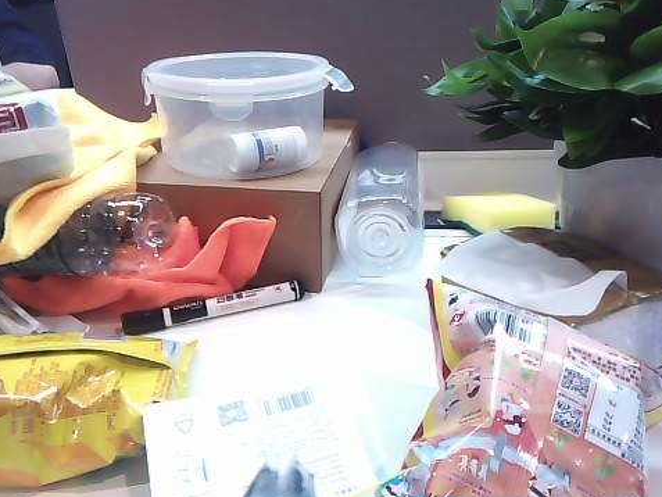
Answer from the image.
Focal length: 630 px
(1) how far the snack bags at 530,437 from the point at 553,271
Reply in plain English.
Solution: The 3D distance between the snack bags at 530,437 and the point at 553,271 comes to 18.1 cm.
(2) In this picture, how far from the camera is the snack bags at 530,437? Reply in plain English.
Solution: The camera is separated from the snack bags at 530,437 by 25.4 cm.
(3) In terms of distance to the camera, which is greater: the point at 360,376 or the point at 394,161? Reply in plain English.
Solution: Of the point at 360,376 and the point at 394,161, the more distant from the viewpoint is the point at 394,161.
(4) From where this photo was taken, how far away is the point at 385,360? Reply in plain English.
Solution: The point at 385,360 is at a depth of 43.6 cm.
